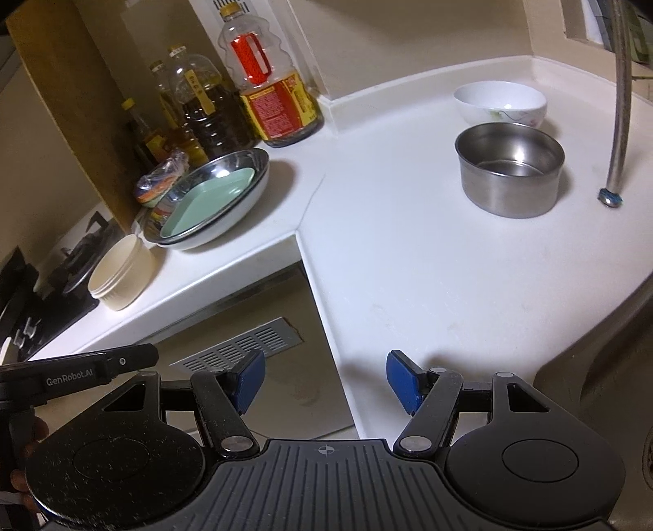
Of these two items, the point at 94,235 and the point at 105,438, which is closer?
the point at 105,438

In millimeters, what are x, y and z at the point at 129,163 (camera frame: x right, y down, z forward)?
(-463, -281, 574)

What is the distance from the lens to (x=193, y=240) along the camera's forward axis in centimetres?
34.7

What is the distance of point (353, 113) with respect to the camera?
443 mm

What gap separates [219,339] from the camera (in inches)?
17.92

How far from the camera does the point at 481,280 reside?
21.5 centimetres

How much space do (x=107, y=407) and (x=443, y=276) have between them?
0.232 meters

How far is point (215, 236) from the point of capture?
36.0cm

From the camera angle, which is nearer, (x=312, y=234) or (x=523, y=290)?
(x=523, y=290)

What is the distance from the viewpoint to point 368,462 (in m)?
0.052

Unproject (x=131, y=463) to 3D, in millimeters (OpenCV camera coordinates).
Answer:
(-39, 36, 44)

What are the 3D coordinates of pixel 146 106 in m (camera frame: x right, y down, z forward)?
(-0.418, -0.411, 0.534)

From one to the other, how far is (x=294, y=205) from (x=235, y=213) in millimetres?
74

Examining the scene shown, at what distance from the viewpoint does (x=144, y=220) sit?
56.4 centimetres

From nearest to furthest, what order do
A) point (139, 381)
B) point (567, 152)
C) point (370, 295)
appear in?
point (139, 381) < point (370, 295) < point (567, 152)

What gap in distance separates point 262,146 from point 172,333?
15.70 inches

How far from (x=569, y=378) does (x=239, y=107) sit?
2.199 ft

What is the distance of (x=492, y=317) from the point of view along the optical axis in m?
0.194

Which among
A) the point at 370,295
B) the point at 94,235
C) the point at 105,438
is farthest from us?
the point at 94,235

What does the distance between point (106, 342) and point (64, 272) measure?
0.425m

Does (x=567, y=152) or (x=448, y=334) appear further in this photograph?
(x=567, y=152)

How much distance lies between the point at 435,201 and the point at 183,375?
0.493 metres

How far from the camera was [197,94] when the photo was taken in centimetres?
45.7
